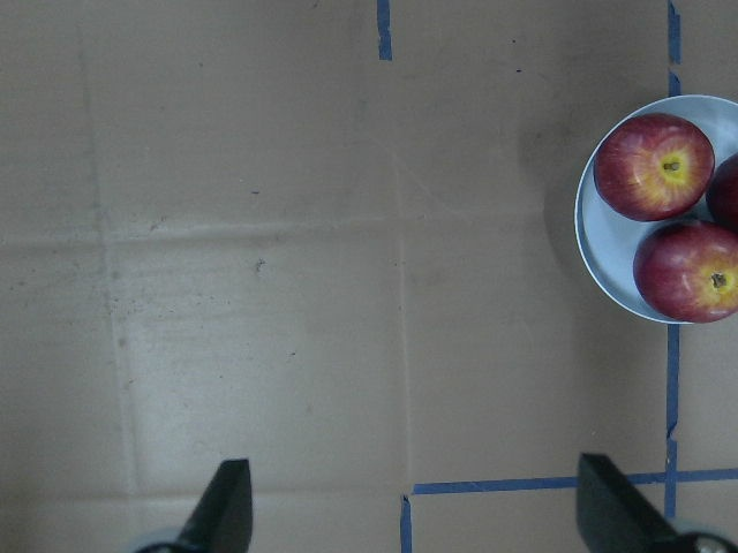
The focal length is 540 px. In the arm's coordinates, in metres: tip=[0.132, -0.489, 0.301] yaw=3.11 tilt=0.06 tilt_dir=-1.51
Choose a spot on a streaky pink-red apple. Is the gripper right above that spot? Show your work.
Streaky pink-red apple: at (654, 164)
Spot straight below the gripper: (390, 330)
Gap right in the image ≈ 0.184 m
Gap up in the image ≈ 0.125 m
Image right, in the arm's axes = (cos(yaw), sin(yaw)) = (cos(3.11), sin(3.11)) = (-1.000, 0.032)
Image up, in the arm's axes = (-sin(yaw), cos(yaw)) = (-0.032, -1.000)
Move = gap right * image right + gap up * image up = 0.184 * (-1.000, 0.032) + 0.125 * (-0.032, -1.000) = (-0.188, -0.119) m
New position = tip + move = (0.132, -0.489) + (-0.188, -0.119) = (-0.056, -0.608) m
Length of the move = sqrt((-0.188)^2 + (-0.119)^2) = 0.222 m
Lined up (within 0.02 m)? 0.222 >= 0.02, so no
